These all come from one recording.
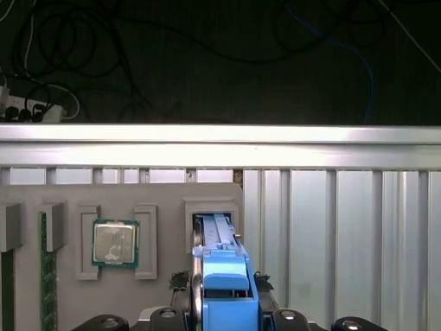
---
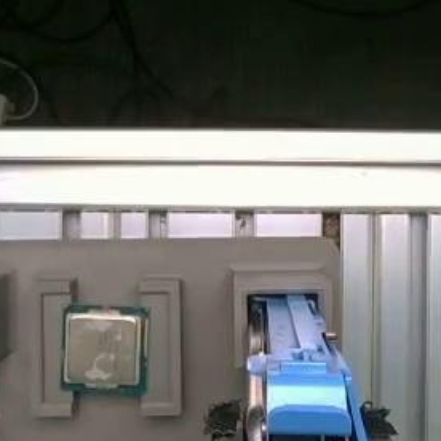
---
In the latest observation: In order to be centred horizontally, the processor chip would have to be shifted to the right.
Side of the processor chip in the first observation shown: left.
